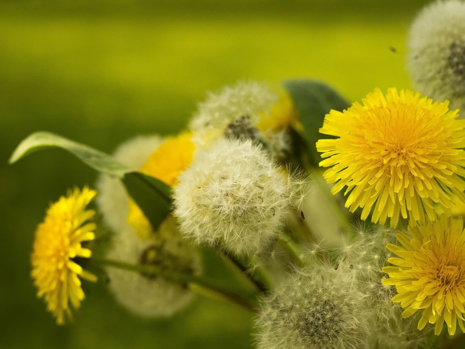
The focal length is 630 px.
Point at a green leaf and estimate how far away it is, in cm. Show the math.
Position in the image: (109, 165)
Endpoints: (28, 136), (169, 203)
Size in pixels = sqrt((169 - 28)^2 + (203 - 136)^2) = 156 px
Real size: about 4.9 cm
Depth = focal length * real size / size in pixels = 630 * 4.9 / 156 = 19.8 cm
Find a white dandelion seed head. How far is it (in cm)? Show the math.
Position in the image: (234, 197)
Endpoints: (174, 200), (292, 194)
Size in pixels = sqrt((292 - 174)^2 + (200 - 194)^2) = 118 px
Real size: about 3.2 cm
Depth = focal length * real size / size in pixels = 630 * 3.2 / 118 = 17.1 cm
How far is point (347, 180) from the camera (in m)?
0.165
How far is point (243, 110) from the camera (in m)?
0.207
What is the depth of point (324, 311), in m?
0.168
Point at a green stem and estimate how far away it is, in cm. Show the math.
Position in the image: (176, 278)
Endpoints: (91, 259), (254, 309)
Size in pixels = sqrt((254 - 91)^2 + (309 - 259)^2) = 170 px
Real size: about 5.5 cm
Depth = focal length * real size / size in pixels = 630 * 5.5 / 170 = 20.4 cm
